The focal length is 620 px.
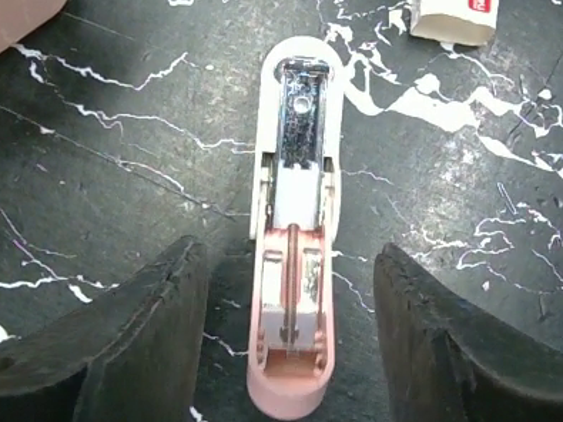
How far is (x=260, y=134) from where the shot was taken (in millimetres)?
199

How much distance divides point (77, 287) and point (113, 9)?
0.095 meters

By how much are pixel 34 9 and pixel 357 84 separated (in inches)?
4.22

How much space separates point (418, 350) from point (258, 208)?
107mm

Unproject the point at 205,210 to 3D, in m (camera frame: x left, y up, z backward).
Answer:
(0.026, 0.000, -0.211)

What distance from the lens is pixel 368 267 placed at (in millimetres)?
214

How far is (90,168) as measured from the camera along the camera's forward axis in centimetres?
20.9

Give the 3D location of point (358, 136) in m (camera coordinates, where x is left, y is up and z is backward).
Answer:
(-0.027, 0.026, -0.214)

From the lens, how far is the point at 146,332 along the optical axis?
93mm

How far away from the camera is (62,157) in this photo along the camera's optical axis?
209 millimetres

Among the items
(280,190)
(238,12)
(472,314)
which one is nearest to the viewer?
(472,314)

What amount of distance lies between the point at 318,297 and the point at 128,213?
0.077 m

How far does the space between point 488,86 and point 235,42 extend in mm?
91

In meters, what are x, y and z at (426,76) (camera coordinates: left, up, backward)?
(-0.052, 0.048, -0.215)

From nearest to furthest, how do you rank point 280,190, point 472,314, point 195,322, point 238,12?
1. point 472,314
2. point 195,322
3. point 280,190
4. point 238,12

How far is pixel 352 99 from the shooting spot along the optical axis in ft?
0.702

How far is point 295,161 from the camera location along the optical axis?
193 millimetres

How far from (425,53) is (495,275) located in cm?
8.2

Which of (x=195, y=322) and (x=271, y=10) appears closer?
(x=195, y=322)

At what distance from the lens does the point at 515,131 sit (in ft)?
0.711

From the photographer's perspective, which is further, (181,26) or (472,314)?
(181,26)

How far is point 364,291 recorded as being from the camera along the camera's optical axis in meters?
0.213

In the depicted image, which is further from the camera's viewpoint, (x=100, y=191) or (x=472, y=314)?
(x=100, y=191)
